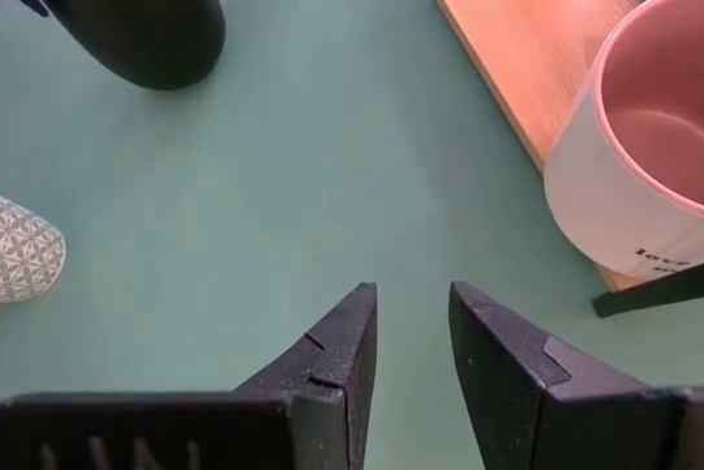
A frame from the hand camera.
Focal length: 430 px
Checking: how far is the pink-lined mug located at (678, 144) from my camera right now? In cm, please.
21.7
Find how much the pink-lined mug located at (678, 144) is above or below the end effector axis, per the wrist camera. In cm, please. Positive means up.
2.3
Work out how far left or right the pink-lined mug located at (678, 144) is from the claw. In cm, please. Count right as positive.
14.2
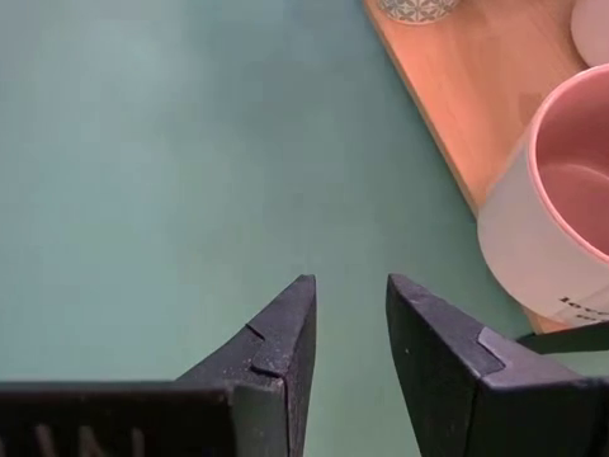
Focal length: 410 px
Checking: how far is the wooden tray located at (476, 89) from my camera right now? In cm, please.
28.6
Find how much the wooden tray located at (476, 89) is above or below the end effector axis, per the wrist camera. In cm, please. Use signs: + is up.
4.5
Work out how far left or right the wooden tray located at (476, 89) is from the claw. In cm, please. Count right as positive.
9.7
